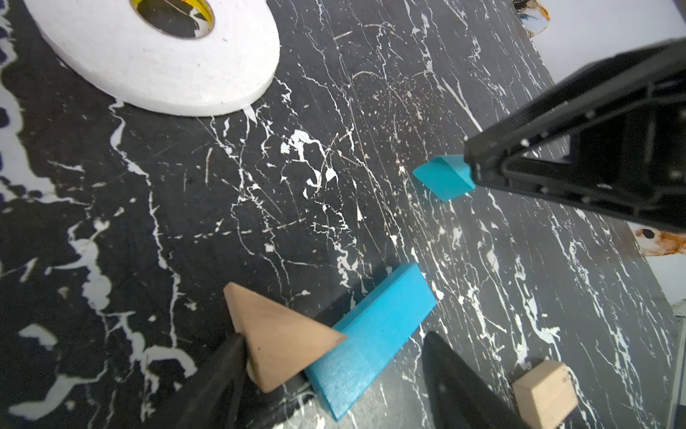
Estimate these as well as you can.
How far do the fingertips need to slide left or right to match up with the white tape roll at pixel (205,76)? Answer in millimetres. A rough figure will do. -> Something like 72 millimeters left.
What lateral offset do the fingertips have to make up to be aligned with the plain-wood triangle? Answer in millimetres. A rough figure will do. -> Maybe 18 millimeters left.
how far ahead along the gripper direction is the white tape roll
Answer in millimetres. A rough figure will do. -> Approximately 89 millimeters.
